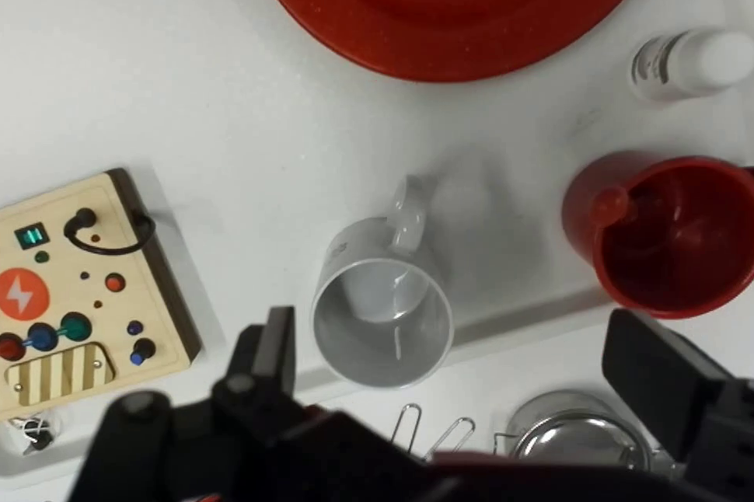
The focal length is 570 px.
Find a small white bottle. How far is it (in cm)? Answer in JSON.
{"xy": [690, 61], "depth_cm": 29.7}
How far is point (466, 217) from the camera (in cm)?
39.2
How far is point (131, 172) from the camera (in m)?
0.398
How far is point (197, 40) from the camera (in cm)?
37.1
